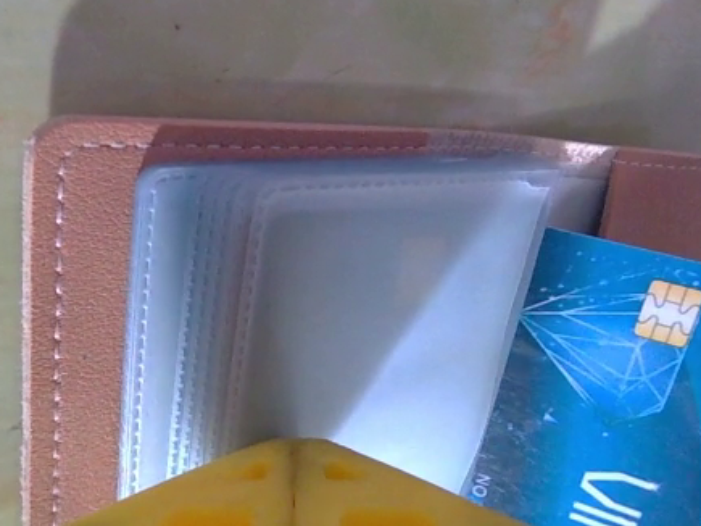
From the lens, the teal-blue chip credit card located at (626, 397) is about 11.5 cm away.
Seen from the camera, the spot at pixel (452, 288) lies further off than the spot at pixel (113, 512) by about 3.0 cm.
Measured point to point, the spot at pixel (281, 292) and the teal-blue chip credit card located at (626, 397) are 6.9 cm apart.
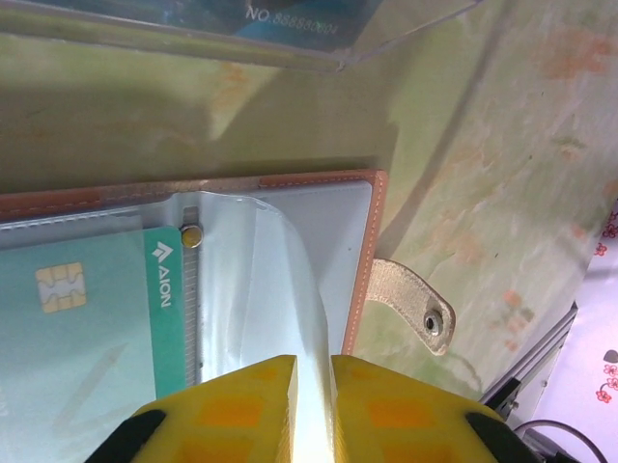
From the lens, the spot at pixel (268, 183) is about 11.6 cm away.
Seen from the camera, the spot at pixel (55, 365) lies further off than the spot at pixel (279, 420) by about 2.3 cm.
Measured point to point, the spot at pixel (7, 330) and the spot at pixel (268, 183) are 7.2 cm apart.
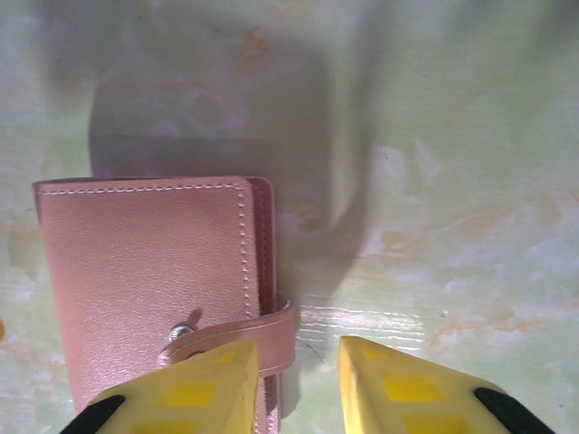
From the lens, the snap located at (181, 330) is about 11.4 cm away.
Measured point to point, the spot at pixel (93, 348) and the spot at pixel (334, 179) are 10.0 cm apart.
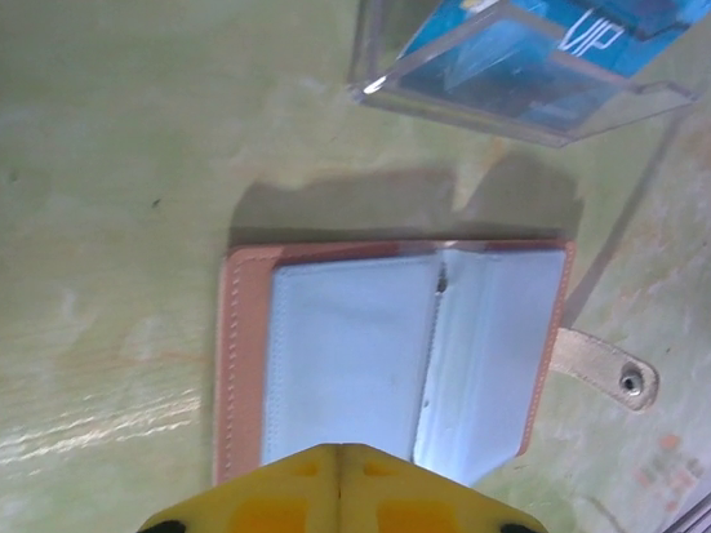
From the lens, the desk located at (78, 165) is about 10.4 cm away.
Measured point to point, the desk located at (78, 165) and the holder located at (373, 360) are 9.7 cm apart.
